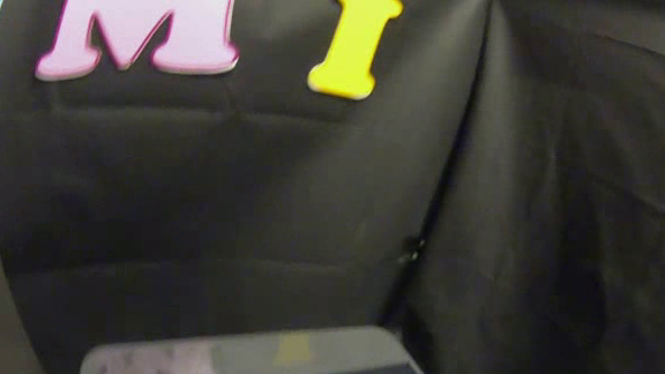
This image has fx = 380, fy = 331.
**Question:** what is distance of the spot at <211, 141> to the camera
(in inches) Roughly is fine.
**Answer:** It's about 27 in away.

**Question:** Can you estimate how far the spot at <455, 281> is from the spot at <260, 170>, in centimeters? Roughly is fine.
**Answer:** It's about 57 cm.

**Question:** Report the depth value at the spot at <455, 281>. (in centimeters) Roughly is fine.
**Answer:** I'd say 90 cm.

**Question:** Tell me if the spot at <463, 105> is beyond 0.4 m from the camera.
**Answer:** Yes

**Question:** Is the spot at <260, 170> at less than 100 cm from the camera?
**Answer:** Yes

